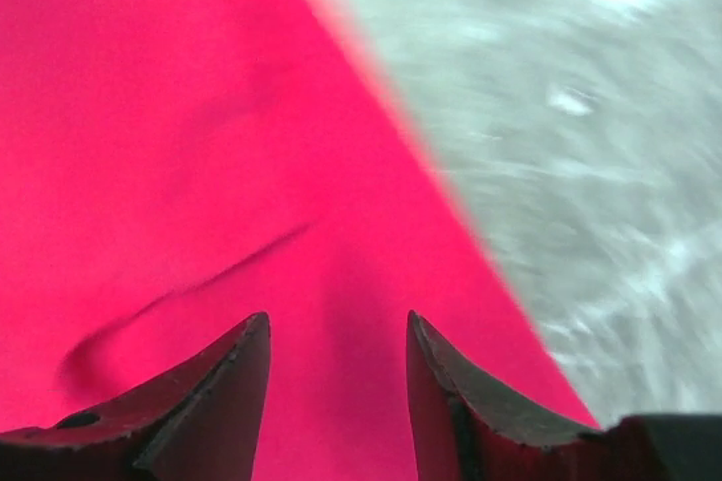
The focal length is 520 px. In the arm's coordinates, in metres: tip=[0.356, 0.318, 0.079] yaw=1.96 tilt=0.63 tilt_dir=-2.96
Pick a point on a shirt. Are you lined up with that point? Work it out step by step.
Shirt: pixel (118, 145)
Going straight down, the gripper lands at: (320, 271)
Gap right in the picture ~ -0.071 m
Gap up in the picture ~ 0.049 m
Picture right, in the arm's axes = (cos(yaw), sin(yaw)) = (cos(1.96), sin(1.96)) = (-0.379, 0.925)
Picture up, in the arm's axes = (-sin(yaw), cos(yaw)) = (-0.925, -0.379)
Move = gap right * picture right + gap up * picture up = -0.071 * (-0.379, 0.925) + 0.049 * (-0.925, -0.379) = (-0.018, -0.084) m
Goal = tip + move = (0.356, 0.318) + (-0.018, -0.084) = (0.338, 0.234) m
Distance to move = sqrt((-0.018)**2 + (-0.084)**2) = 0.086 m
Lined up (within 0.02 m)? 0.086 >= 0.02, so no
